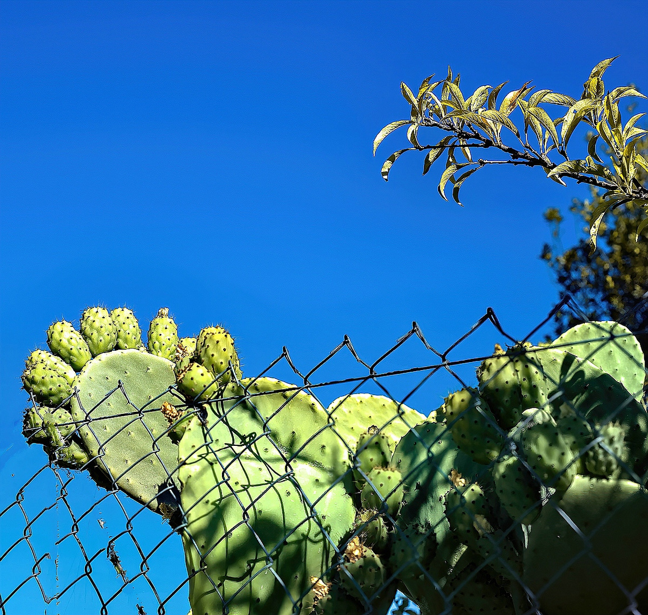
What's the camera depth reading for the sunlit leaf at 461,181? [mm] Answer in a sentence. Relative to the camera, the sunlit leaf at 461,181 sits at a depth of 1315 millimetres.
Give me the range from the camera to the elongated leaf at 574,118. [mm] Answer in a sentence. In this image, the depth of the elongated leaf at 574,118 is roughly 1207 millimetres.
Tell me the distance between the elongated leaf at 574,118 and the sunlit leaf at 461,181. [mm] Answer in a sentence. The elongated leaf at 574,118 and the sunlit leaf at 461,181 sit about 177 millimetres from each other.
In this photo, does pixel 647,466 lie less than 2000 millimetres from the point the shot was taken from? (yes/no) Yes
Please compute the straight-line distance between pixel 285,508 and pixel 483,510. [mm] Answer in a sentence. A string stretched from pixel 285,508 to pixel 483,510 would measure 245 millimetres.
